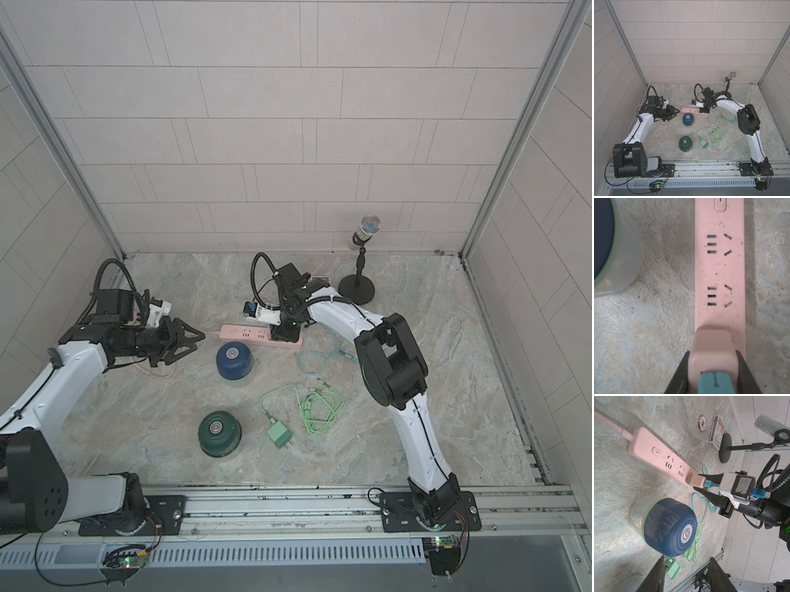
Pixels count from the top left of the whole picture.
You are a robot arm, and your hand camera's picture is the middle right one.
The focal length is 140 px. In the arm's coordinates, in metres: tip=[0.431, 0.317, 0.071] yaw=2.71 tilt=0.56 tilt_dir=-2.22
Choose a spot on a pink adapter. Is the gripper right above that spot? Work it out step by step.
Pink adapter: pixel (712, 346)
Spot straight below the gripper: (711, 357)
Error right in the image ≈ -0.002 m
Error up in the image ≈ 0.014 m
Image right, in the arm's axes = (cos(yaw), sin(yaw)) = (cos(2.71), sin(2.71)) = (-0.908, 0.418)
Image up, in the arm's axes = (-sin(yaw), cos(yaw)) = (-0.418, -0.908)
Move = error right × image right + error up × image up = -0.002 × (-0.908, 0.418) + 0.014 × (-0.418, -0.908) = (-0.004, -0.014) m
Goal = tip + move = (0.431, 0.317) + (-0.004, -0.014) = (0.427, 0.303) m
Length of the move = √((-0.004)² + (-0.014)²) = 0.015 m
Lined up (within 0.02 m)? 0.015 < 0.02, so yes
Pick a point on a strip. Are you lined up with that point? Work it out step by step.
Strip: pixel (719, 267)
Spot straight below the gripper: (711, 357)
Error right in the image ≈ 0.009 m
Error up in the image ≈ 0.062 m
Image right, in the arm's axes = (cos(yaw), sin(yaw)) = (cos(2.71), sin(2.71)) = (-0.908, 0.418)
Image up, in the arm's axes = (-sin(yaw), cos(yaw)) = (-0.418, -0.908)
Move = error right × image right + error up × image up = 0.009 × (-0.908, 0.418) + 0.062 × (-0.418, -0.908) = (-0.034, -0.053) m
Goal = tip + move = (0.431, 0.317) + (-0.034, -0.053) = (0.397, 0.264) m
Length of the move = √((-0.034)² + (-0.053)²) = 0.063 m
Lined up (within 0.02 m)? 0.063 ≥ 0.02, so no
